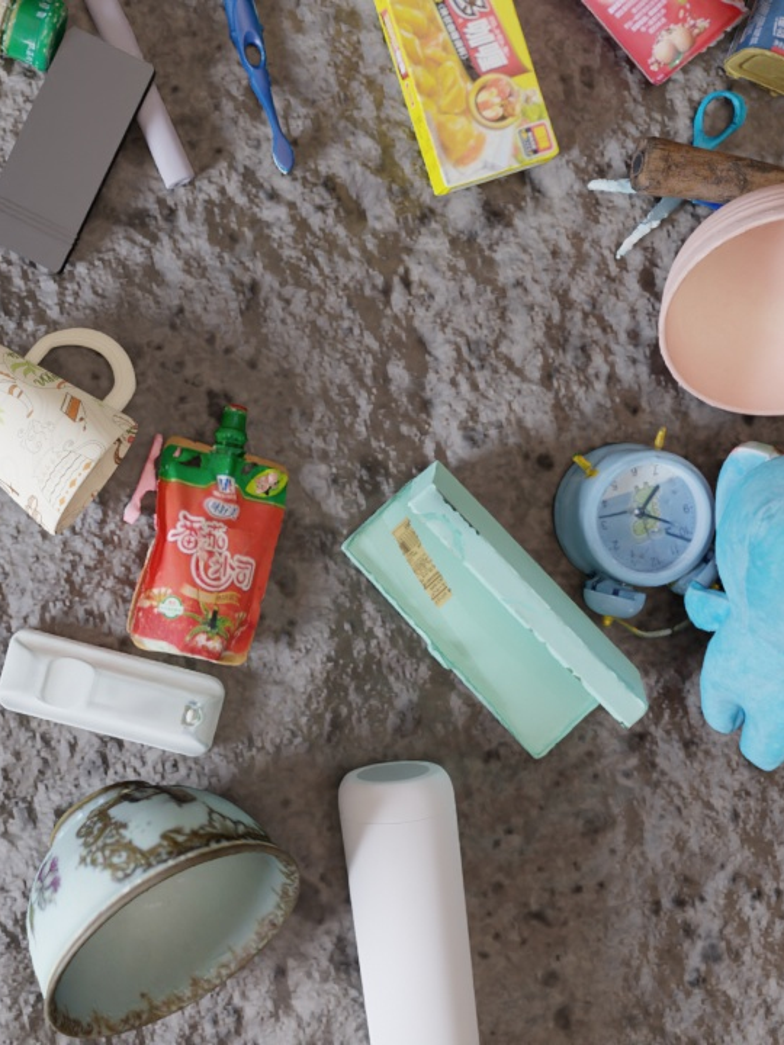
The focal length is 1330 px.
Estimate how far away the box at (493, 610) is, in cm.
80.7
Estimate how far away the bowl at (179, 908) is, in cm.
75.9
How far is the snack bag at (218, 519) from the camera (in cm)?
79.9
